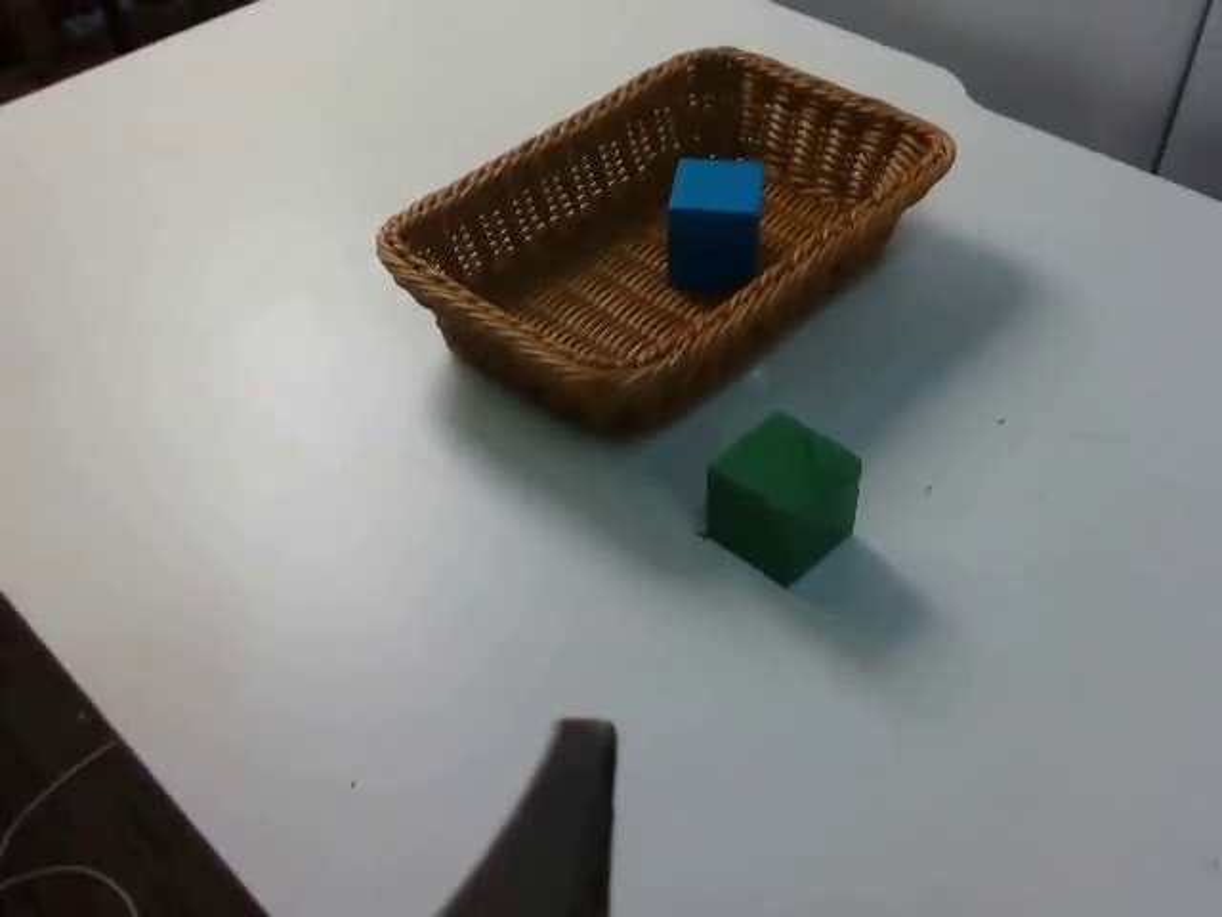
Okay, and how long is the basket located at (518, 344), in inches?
Roughly 11.6 in.
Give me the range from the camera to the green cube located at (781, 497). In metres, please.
Roughly 0.500 m.
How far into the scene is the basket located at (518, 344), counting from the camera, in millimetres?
Roughly 552 mm.
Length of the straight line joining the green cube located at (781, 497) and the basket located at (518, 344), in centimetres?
Roughly 14.7 cm.
